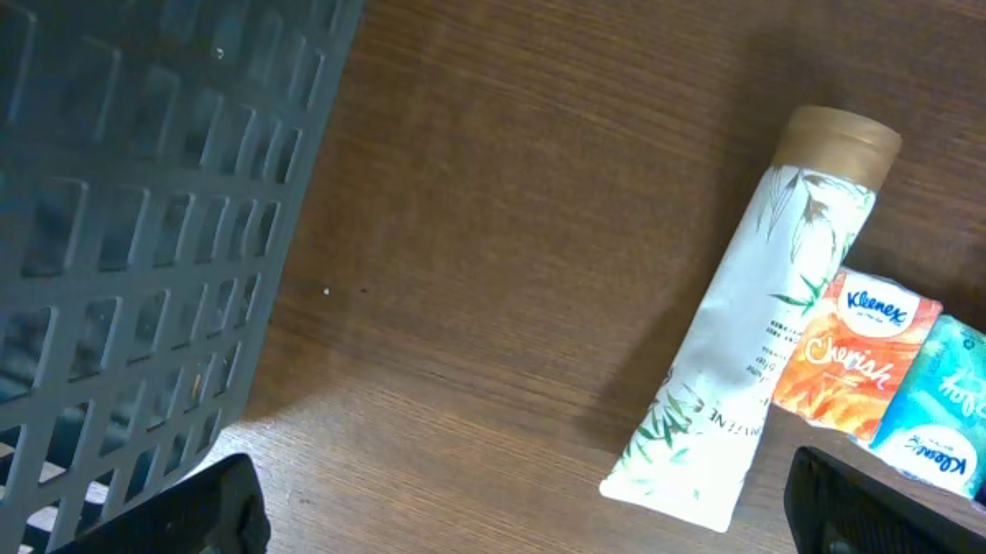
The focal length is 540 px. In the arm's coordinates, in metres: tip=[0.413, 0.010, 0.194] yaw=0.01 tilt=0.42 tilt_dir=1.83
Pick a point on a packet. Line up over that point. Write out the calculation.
Packet: at (866, 331)
Spot straight below the gripper: (565, 335)
Gap right in the picture ~ 0.145 m
Gap up in the picture ~ 0.009 m
Picture right, in the arm's axes = (cos(yaw), sin(yaw)) = (cos(0.01), sin(0.01)) = (1.000, 0.010)
Picture up, in the arm's axes = (-sin(yaw), cos(yaw)) = (-0.010, 1.000)
Move = gap right * picture right + gap up * picture up = 0.145 * (1.000, 0.010) + 0.009 * (-0.010, 1.000) = (0.145, 0.010) m
New position = tip + move = (0.413, 0.010) + (0.145, 0.010) = (0.558, 0.020) m
Length of the move = sqrt(0.145**2 + 0.010**2) = 0.145 m
Lined up before moving (within 0.02 m)? 0.145 >= 0.02, so no
